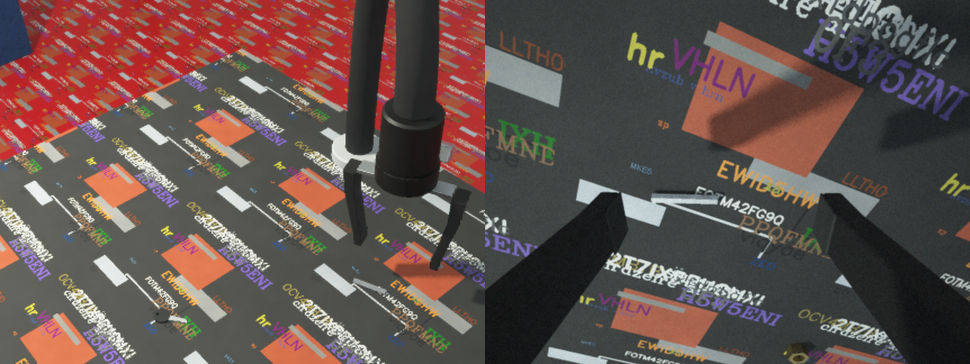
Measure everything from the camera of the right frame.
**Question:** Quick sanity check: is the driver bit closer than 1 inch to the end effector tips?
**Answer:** no

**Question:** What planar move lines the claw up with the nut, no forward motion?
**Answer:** right 3.3 inches, then down 8.4 inches

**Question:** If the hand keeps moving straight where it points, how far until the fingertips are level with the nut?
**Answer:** 2.1 inches

